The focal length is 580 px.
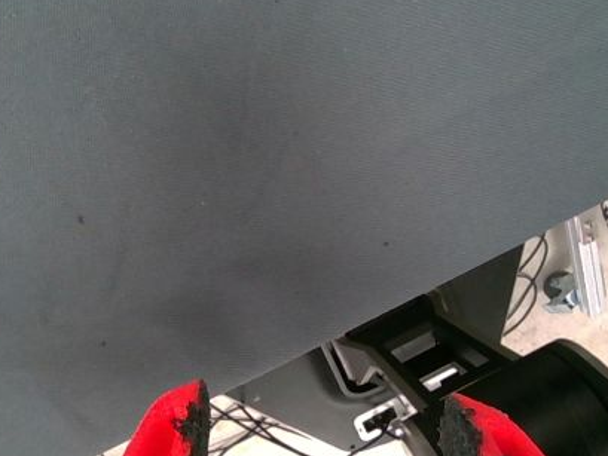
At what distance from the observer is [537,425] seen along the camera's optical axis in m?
0.463

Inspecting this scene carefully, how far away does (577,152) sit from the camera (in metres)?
0.219

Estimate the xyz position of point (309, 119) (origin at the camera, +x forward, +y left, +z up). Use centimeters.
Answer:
(18.7, -0.2, 3.4)

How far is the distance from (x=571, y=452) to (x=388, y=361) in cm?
29.2

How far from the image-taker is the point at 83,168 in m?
0.171

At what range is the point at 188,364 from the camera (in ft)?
0.661

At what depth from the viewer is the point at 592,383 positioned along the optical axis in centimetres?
47.8

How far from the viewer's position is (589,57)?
0.682ft

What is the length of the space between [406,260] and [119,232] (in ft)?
0.333

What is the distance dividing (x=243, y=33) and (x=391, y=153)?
0.063 metres

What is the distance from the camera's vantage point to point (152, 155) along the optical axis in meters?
0.176

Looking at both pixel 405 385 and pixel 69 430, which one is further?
pixel 405 385

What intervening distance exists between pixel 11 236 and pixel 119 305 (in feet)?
0.131

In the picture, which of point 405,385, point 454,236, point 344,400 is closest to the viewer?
point 454,236

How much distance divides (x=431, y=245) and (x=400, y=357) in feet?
1.892

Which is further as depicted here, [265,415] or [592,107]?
[265,415]

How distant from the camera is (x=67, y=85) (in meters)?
0.163

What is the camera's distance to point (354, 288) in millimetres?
211

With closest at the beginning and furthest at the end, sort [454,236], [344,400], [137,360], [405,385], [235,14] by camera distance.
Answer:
1. [235,14]
2. [137,360]
3. [454,236]
4. [405,385]
5. [344,400]

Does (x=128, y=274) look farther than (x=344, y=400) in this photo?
No

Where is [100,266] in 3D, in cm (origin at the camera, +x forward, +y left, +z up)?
(18.2, 6.5, -1.2)

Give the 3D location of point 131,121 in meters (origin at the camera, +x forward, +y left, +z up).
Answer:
(0.171, 0.051, 0.031)
